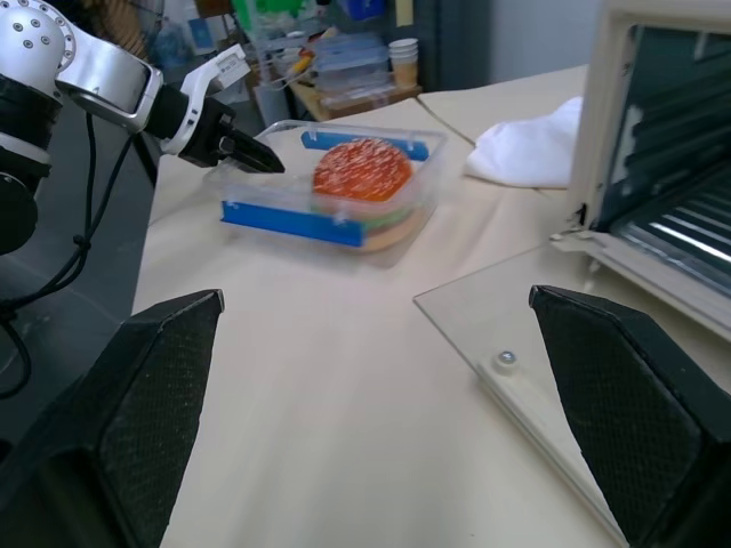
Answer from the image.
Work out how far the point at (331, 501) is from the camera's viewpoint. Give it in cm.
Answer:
about 22.7 centimeters
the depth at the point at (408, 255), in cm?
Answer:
about 38.6 centimeters
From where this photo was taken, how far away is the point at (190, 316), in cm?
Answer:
about 8.3 centimeters
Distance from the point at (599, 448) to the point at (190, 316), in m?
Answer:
about 0.076 meters
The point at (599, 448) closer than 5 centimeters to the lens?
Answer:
no
